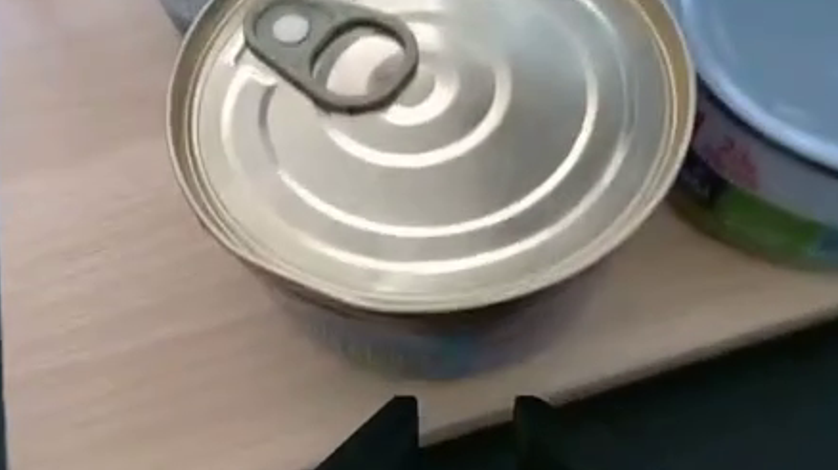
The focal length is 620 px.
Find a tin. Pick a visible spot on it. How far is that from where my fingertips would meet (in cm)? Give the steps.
Where the fingertips would meet: at (458, 430), depth ≈ 11.0 cm
Tin: at (427, 125), depth ≈ 10.6 cm
Ahead = object depth − fingertip depth = 10.6 − 11.0 = -0.4 cm
Right of the fingertips ≈ -0.6 cm
Down from the fingertips ≈ -5.3 cm
Distance = √(ahead² + right² + down²) = √((-0.4)² + (-0.6)² + (-5.3)²) = 5.3 cm
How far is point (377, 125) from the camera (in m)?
0.106
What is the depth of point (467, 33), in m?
0.111
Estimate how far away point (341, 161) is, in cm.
10.4
